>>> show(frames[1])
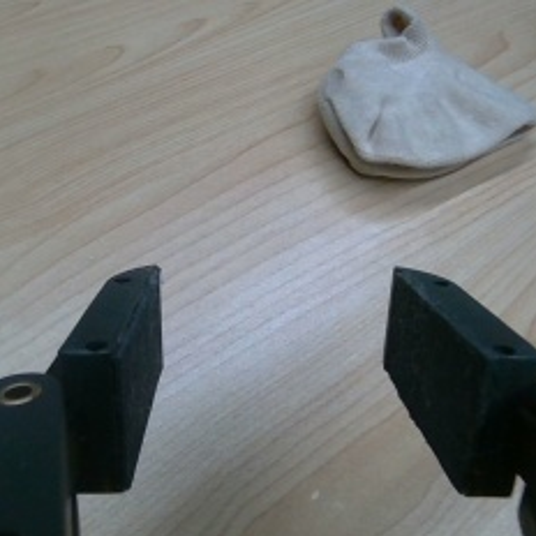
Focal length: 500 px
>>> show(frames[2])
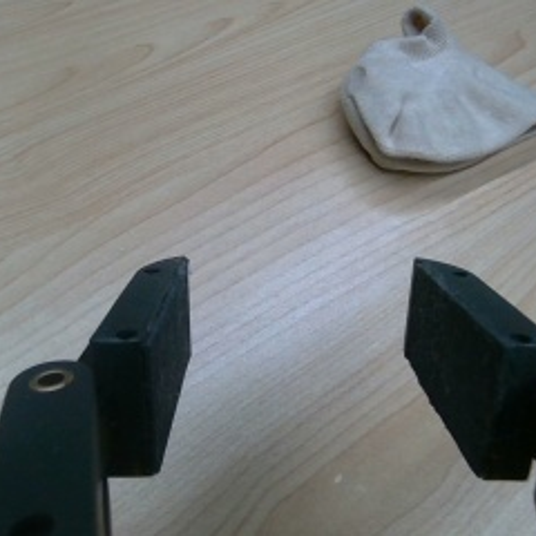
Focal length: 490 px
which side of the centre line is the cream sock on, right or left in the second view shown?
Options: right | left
right

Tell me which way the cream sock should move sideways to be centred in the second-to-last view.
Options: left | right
left

